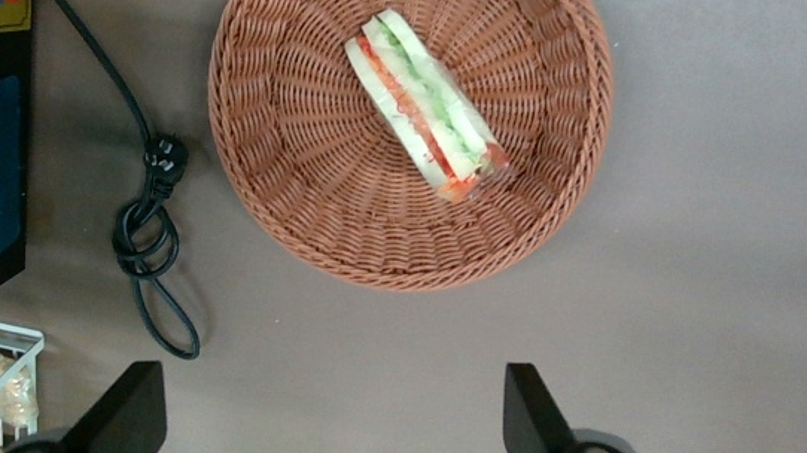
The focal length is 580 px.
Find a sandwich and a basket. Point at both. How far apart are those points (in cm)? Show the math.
Sandwich: at (442, 131), depth ≈ 36.6 cm
Basket: at (316, 166), depth ≈ 49.2 cm
Gap across the image ≈ 9.6 cm
Depth gap = 49.2 - 36.6 = 12.6 cm
Straight-line distance = √(gap across the image² + depth gap²) = √(9.6² + 12.6²) = 15.8 cm
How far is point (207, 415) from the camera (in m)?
0.600
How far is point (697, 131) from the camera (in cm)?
46.2
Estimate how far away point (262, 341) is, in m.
0.566
